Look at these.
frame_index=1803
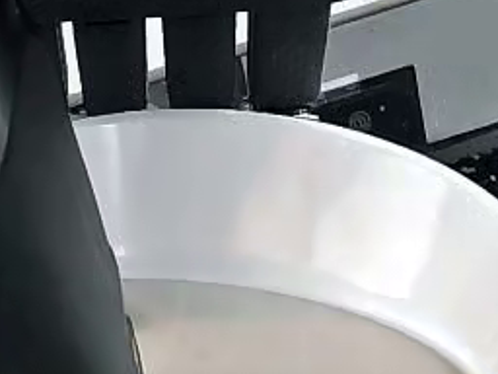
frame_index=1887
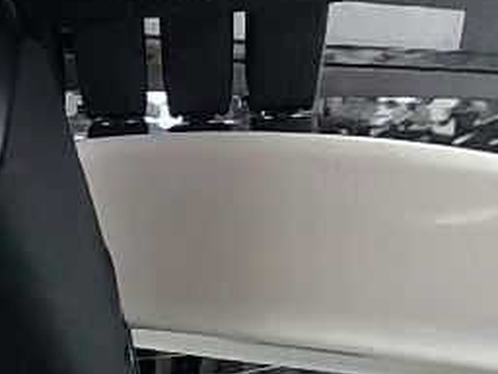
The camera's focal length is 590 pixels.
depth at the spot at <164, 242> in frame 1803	124 millimeters
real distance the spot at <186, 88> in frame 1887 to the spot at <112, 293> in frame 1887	61 millimeters
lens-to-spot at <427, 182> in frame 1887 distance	125 millimeters
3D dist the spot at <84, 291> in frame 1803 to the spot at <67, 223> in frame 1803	11 millimeters
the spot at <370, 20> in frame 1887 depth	255 millimeters
